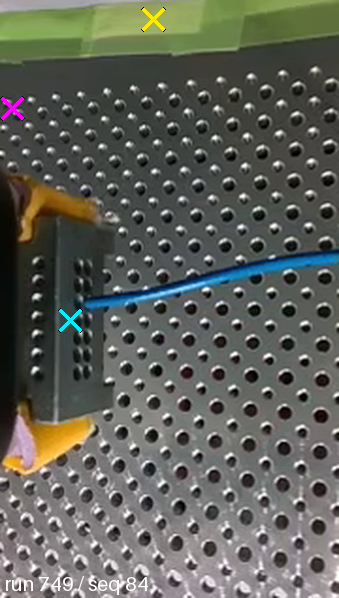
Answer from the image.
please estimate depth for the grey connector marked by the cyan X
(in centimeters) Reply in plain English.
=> From where the picture was taken, the grey connector marked by the cyan X is about 11.4 centimeters away.
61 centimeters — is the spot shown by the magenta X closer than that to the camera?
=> yes
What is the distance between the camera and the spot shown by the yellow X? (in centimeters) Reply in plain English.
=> The image puts the spot shown by the yellow X at a depth of 40.0 centimeters.
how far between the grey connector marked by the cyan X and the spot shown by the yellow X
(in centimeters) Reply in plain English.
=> Measured in 3D, the distance from the grey connector marked by the cyan X to the spot shown by the yellow X is 34.7 centimeters.
